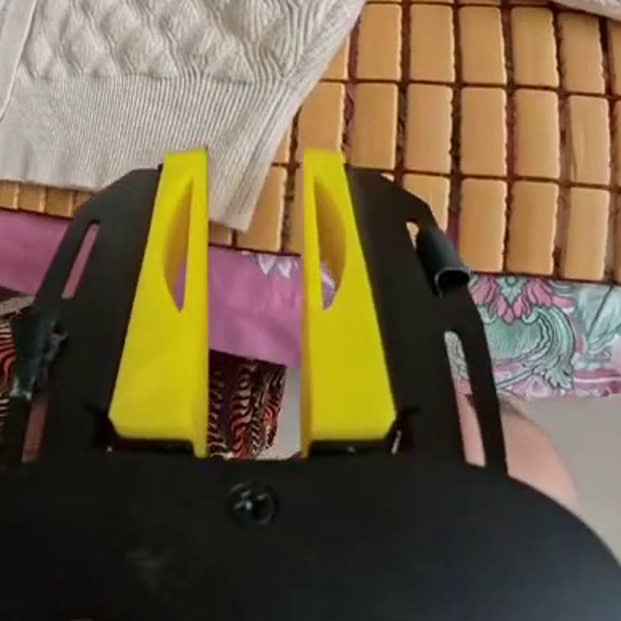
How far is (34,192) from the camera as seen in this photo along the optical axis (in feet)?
0.841

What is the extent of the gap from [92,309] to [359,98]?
0.579 ft

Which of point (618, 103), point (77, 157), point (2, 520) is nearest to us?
point (2, 520)

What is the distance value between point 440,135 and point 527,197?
0.051 m

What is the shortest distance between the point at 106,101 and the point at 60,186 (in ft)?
0.206

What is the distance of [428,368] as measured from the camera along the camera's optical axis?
7.5 centimetres

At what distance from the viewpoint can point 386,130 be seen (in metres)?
0.204

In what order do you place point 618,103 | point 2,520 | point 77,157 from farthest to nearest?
1. point 77,157
2. point 618,103
3. point 2,520

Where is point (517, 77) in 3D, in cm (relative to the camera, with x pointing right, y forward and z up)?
(10.4, 18.6, 10.4)

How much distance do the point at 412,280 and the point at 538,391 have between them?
0.202m

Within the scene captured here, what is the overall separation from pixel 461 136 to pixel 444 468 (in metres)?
0.179

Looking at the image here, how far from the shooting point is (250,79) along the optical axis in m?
0.206

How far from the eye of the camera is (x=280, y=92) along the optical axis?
0.205 m

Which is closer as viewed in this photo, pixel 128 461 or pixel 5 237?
pixel 128 461

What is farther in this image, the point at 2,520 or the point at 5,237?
the point at 5,237

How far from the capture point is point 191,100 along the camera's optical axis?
216 millimetres

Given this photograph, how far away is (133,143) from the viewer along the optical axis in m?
0.228

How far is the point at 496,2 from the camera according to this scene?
179 millimetres

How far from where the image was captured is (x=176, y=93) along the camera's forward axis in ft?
0.713

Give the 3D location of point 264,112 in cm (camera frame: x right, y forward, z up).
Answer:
(-2.2, 20.8, 9.7)

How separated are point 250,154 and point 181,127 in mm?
44

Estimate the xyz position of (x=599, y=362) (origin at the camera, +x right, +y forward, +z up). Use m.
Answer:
(0.155, 0.225, -0.038)

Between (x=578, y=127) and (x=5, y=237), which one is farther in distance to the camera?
(x=5, y=237)
